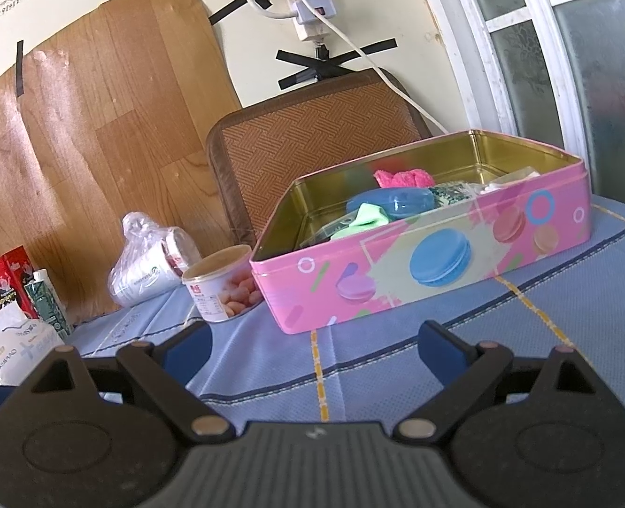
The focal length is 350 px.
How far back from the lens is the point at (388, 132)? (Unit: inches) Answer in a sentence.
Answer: Looking through the camera, the point at (388, 132) is about 21.6 inches away.
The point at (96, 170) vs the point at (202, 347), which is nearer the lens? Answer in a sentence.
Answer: In this photo, of the point at (96, 170) and the point at (202, 347), the one closer to the camera is the point at (202, 347).
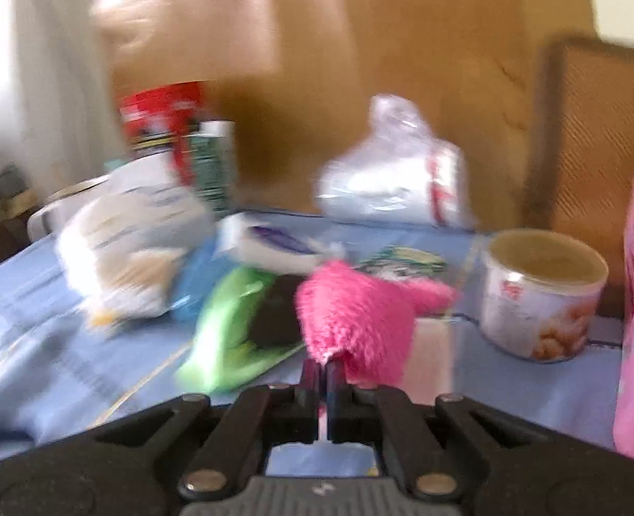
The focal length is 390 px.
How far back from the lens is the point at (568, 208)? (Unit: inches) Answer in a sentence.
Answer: Looking through the camera, the point at (568, 208) is about 13.7 inches away.
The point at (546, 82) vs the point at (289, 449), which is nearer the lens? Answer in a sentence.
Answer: In this photo, of the point at (546, 82) and the point at (289, 449), the one closer to the camera is the point at (289, 449).
